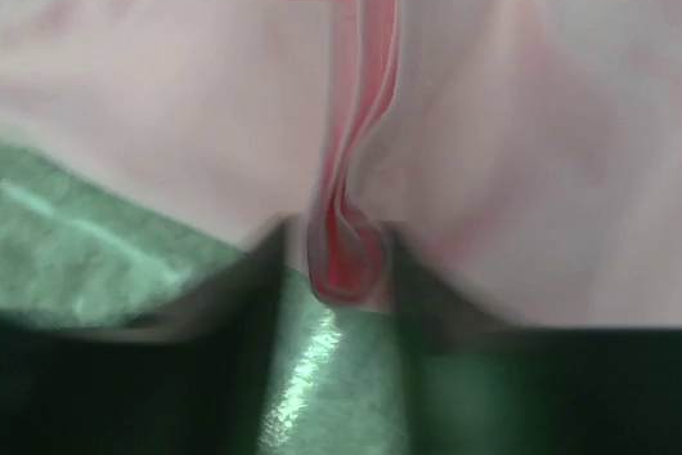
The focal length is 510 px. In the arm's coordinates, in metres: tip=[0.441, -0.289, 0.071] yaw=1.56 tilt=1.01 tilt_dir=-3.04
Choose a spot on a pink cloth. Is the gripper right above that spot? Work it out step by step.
Pink cloth: at (505, 57)
Where the gripper would land: (359, 230)
Gap right in the image: about 0.052 m
Gap up in the image: about 0.062 m
Image right, in the arm's axes = (cos(yaw), sin(yaw)) = (cos(1.56), sin(1.56)) = (0.011, 1.000)
Image up, in the arm's axes = (-sin(yaw), cos(yaw)) = (-1.000, 0.011)
Move = gap right * image right + gap up * image up = 0.052 * (0.011, 1.000) + 0.062 * (-1.000, 0.011) = (-0.061, 0.053) m
New position = tip + move = (0.441, -0.289) + (-0.061, 0.053) = (0.380, -0.236) m
Distance to move = sqrt((-0.061)^2 + 0.053^2) = 0.081 m
Lined up (within 0.02 m)? 0.081 >= 0.02, so no
